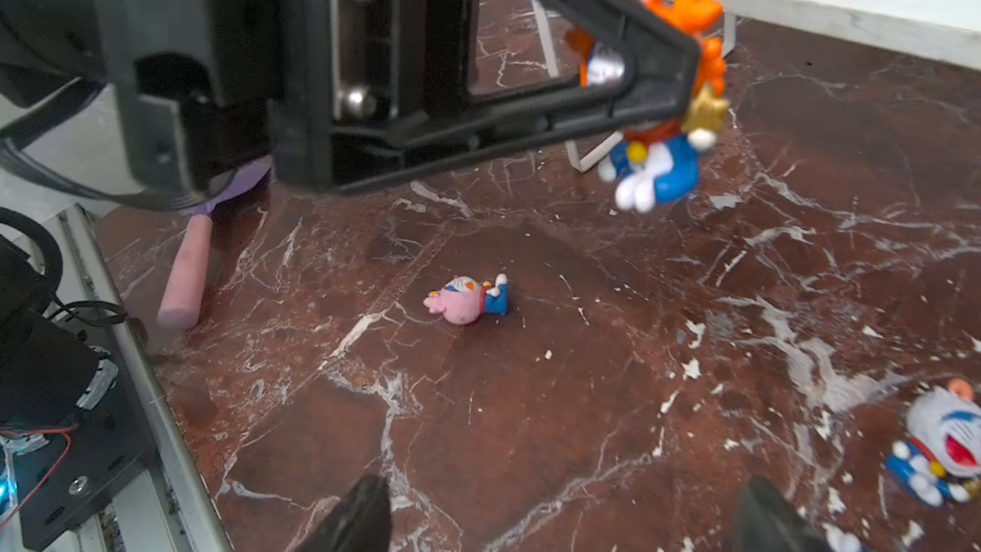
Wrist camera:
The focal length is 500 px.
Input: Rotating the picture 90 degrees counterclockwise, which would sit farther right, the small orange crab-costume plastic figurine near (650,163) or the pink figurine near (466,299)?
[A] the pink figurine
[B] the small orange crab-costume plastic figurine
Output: [A]
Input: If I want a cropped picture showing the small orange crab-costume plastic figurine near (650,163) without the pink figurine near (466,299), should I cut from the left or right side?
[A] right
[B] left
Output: [B]
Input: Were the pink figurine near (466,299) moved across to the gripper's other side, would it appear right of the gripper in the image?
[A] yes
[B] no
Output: [A]
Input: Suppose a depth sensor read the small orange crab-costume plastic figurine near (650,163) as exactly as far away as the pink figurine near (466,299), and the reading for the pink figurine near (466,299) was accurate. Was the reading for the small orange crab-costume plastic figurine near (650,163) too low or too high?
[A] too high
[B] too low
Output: [A]
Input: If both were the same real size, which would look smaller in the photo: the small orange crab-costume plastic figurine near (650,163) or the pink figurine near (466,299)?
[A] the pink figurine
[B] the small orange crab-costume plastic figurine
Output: [A]
